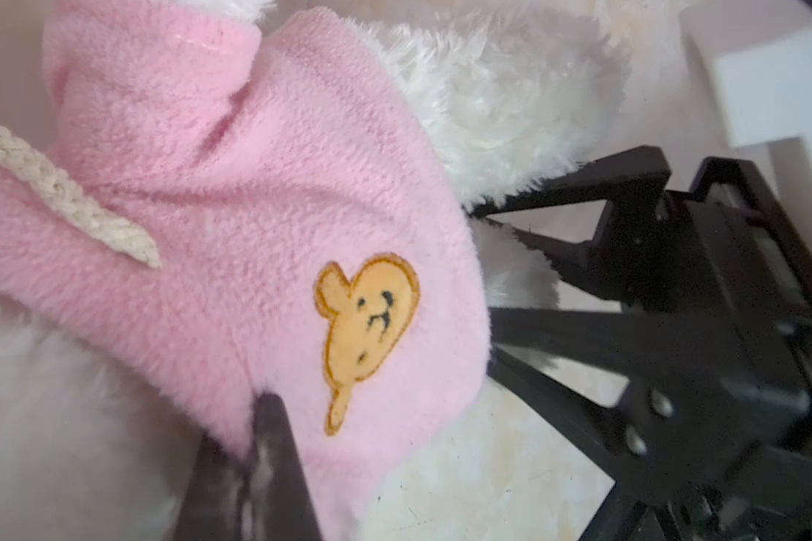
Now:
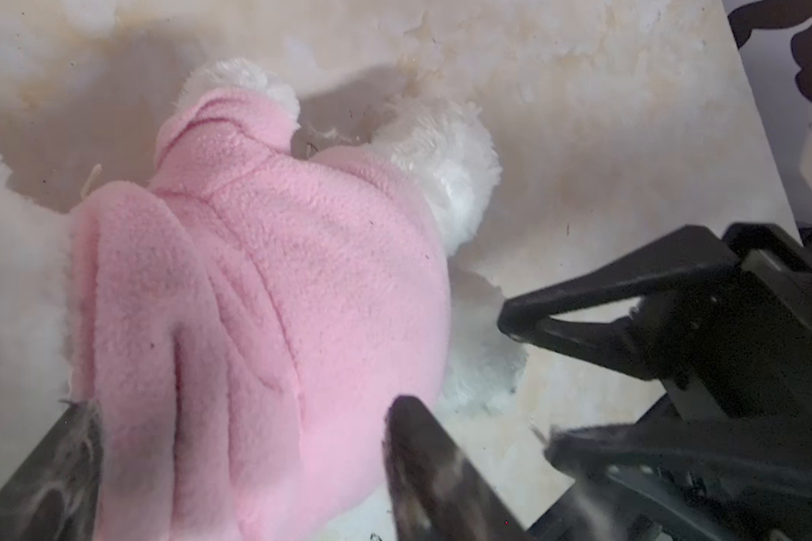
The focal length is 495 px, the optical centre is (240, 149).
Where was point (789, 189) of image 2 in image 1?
hidden
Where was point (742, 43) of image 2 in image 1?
out of view
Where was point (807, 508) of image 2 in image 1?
moved
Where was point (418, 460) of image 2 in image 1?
on the gripper
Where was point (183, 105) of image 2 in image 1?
moved
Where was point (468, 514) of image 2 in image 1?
on the gripper
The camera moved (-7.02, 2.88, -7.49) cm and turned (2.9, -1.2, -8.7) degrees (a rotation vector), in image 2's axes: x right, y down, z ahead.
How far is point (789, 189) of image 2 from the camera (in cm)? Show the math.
Same point in image 1: hidden, so can't triangulate
Depth by eye: about 54.1 cm
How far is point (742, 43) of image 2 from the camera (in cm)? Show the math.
Same point in image 1: out of view, so can't triangulate
Depth by eye: about 54.8 cm
